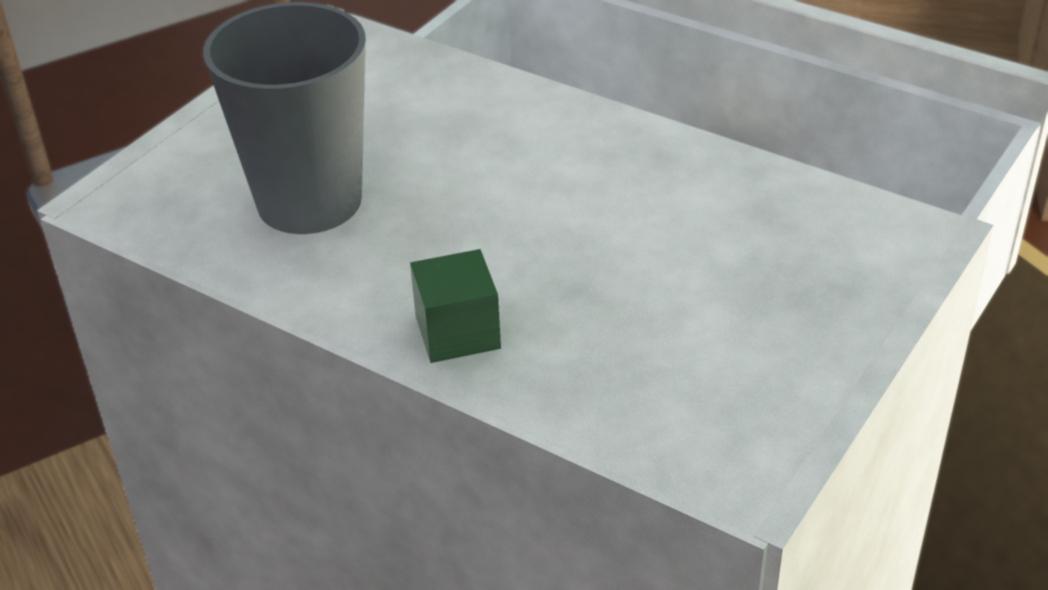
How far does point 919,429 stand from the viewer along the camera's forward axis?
718 millimetres

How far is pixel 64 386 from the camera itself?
2406 mm

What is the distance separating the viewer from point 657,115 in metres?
0.77

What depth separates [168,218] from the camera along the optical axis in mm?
721

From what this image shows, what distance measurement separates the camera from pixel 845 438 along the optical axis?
0.60m

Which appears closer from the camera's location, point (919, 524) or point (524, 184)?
point (524, 184)

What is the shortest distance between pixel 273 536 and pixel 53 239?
0.625ft

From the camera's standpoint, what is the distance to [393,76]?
2.657 ft

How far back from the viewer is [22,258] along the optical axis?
265.5 cm

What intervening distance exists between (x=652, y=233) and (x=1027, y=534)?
103.1 centimetres

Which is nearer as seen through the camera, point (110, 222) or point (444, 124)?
point (110, 222)

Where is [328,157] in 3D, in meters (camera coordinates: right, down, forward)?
(-0.089, -0.063, 0.679)

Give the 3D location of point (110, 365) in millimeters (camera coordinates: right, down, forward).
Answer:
(-215, 36, 773)

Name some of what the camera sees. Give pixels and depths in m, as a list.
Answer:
- cup [294,121]: 0.656 m

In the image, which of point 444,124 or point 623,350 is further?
point 444,124

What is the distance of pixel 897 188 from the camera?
898 millimetres

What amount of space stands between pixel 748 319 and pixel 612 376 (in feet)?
0.23

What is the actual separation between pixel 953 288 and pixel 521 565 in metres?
0.23
